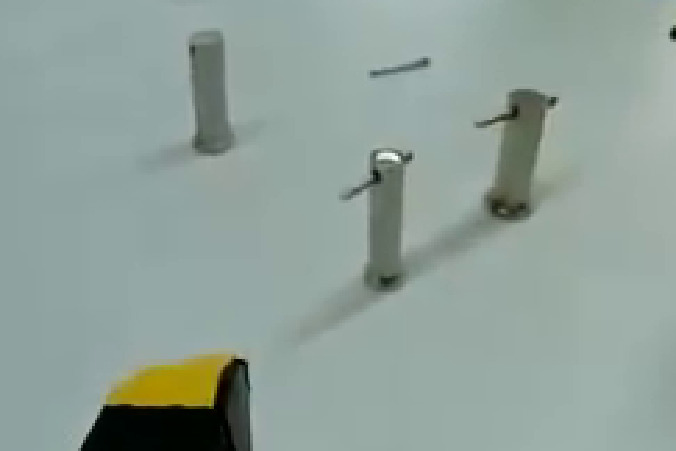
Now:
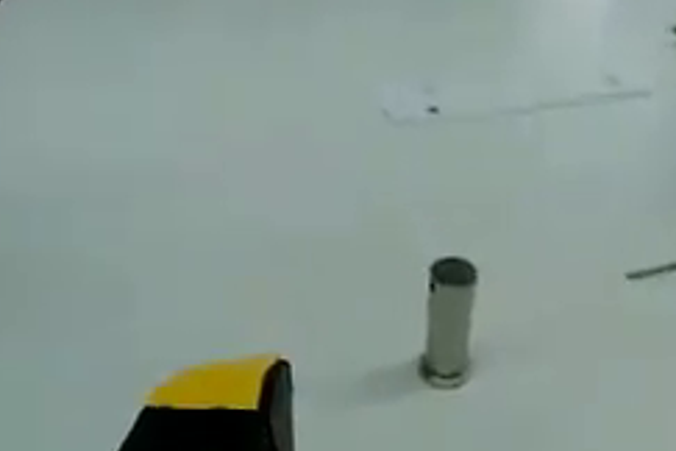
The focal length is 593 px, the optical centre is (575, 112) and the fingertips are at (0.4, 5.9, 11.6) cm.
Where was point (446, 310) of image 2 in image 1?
[206, 86]
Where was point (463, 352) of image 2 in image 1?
[225, 124]
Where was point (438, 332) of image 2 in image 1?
[203, 111]
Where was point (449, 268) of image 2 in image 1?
[201, 42]
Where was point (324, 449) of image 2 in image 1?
[109, 212]
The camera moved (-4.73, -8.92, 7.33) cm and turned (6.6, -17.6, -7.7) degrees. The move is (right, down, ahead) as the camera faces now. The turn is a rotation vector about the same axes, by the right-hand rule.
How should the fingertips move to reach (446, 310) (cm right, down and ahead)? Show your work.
In image 1: (206, 86)
Lens distortion: too large to triangulate
Depth ≈ 23.0 cm
Right of the camera ≈ -5.3 cm
Down from the camera ≈ 8.2 cm
From the fingertips = (right, down, depth) - fingertips = (-5.3, 8.2, 23.0) - (0.4, 5.9, 11.6) = (-5.7, 2.3, 11.4) cm
Is that point where the fingertips would close? no
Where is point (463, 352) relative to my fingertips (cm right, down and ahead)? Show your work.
In image 1: (225, 124)
Lens distortion: too large to triangulate
Depth ≈ 24.6 cm
Right of the camera ≈ -5.0 cm
Down from the camera ≈ 10.7 cm
From the fingertips = (right, down, depth) - fingertips = (-5.0, 10.7, 24.6) - (0.4, 5.9, 11.6) = (-5.4, 4.8, 13.0) cm
Is that point where the fingertips would close? no
